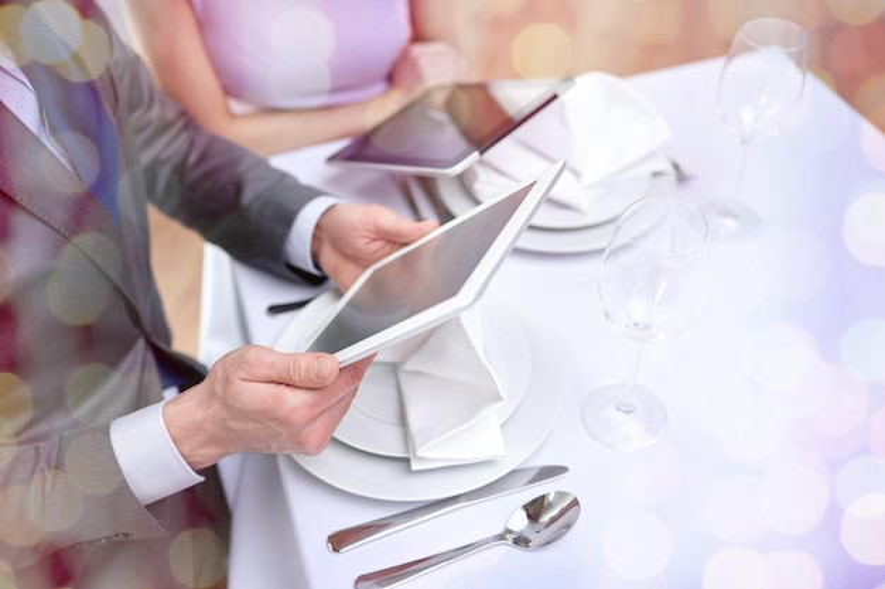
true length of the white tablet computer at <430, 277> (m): 0.252
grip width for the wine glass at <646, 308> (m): 0.078
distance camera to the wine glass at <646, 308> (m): 1.041
